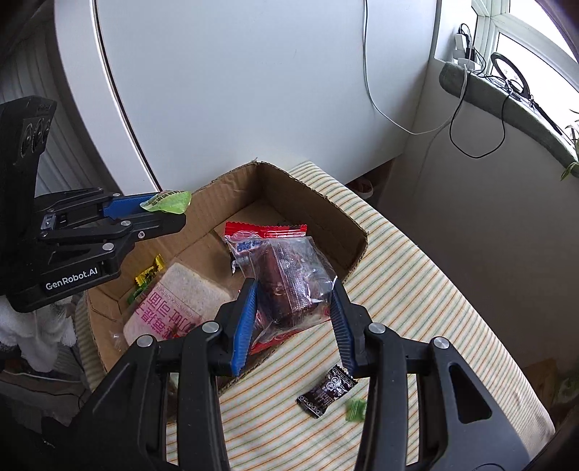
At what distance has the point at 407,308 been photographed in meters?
0.203

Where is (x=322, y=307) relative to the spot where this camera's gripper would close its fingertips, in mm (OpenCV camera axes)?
(15, 3, -24)

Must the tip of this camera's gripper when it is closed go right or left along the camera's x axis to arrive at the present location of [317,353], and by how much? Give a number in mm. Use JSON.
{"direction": "right", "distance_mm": 24}

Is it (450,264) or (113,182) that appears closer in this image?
(113,182)

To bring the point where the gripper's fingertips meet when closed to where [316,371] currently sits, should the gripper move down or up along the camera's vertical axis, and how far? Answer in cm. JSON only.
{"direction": "down", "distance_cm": 9.4}

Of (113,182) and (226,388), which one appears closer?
(226,388)

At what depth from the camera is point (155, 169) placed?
21.4cm

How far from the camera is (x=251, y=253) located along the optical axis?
0.123 metres

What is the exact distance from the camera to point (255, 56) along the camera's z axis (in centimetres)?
19.2

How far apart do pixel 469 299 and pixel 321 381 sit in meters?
0.689

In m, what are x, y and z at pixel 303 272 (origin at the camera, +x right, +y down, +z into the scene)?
(0.006, 0.022, 0.111)

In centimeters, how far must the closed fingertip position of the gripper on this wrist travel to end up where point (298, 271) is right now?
2.4

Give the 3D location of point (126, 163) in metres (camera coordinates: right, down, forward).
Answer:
(-0.172, -0.068, 0.178)

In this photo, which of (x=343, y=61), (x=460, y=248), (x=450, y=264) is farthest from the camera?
(x=450, y=264)

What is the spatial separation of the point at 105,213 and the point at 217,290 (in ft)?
0.383

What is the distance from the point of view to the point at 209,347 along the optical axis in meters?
0.068

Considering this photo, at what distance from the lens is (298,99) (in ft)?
0.888

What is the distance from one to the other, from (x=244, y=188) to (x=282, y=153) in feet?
0.320

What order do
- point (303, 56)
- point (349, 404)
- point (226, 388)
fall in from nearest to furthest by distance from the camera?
point (226, 388), point (349, 404), point (303, 56)

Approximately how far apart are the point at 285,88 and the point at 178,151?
0.155 meters

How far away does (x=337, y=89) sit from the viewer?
29.4cm

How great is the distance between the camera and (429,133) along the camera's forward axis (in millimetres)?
465

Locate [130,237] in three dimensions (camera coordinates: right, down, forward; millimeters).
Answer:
(-95, 5, 108)

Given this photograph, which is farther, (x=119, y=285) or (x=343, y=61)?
(x=343, y=61)

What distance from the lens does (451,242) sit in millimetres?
544

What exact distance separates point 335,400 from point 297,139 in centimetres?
33.8

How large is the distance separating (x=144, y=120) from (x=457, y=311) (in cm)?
39.9
